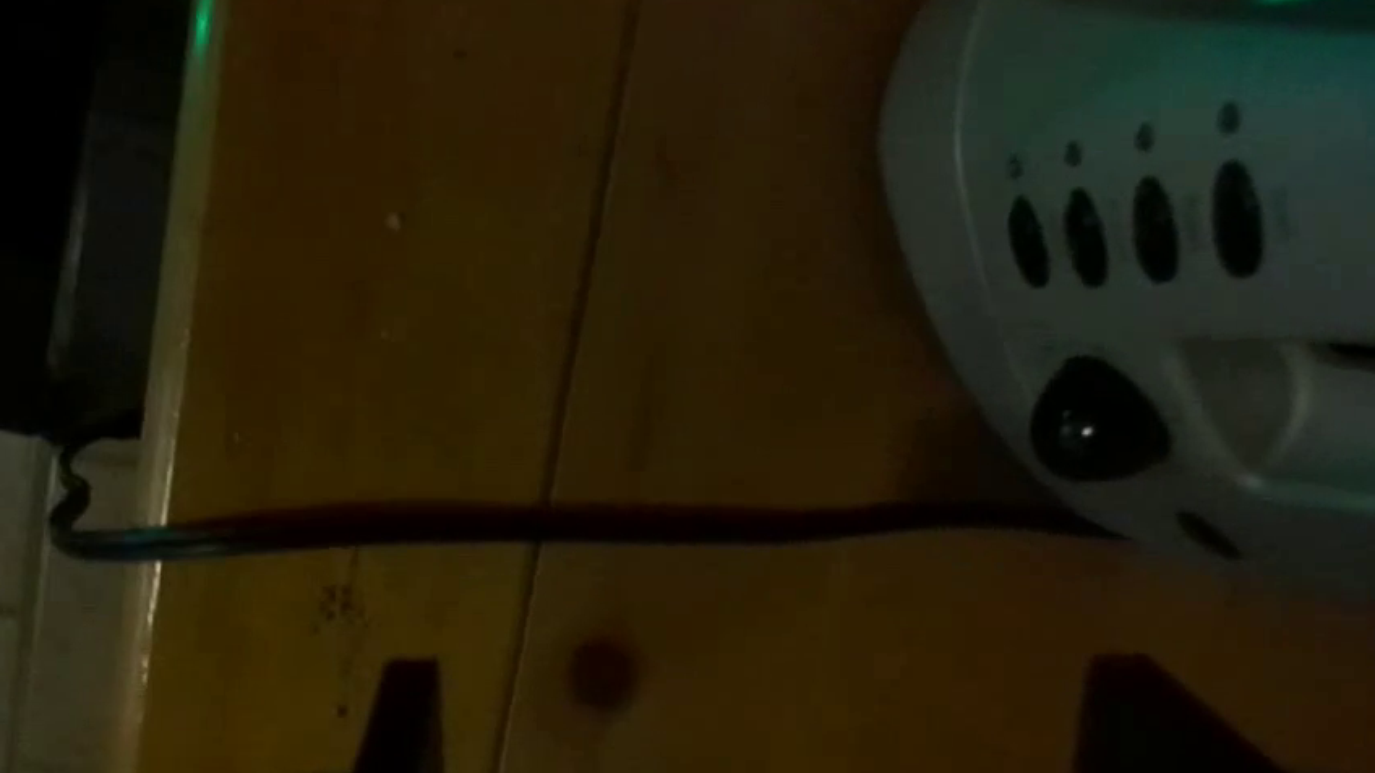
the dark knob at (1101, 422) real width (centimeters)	2
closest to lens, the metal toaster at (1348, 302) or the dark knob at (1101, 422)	metal toaster
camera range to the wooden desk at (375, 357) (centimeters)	25
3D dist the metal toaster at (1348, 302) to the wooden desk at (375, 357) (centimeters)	17
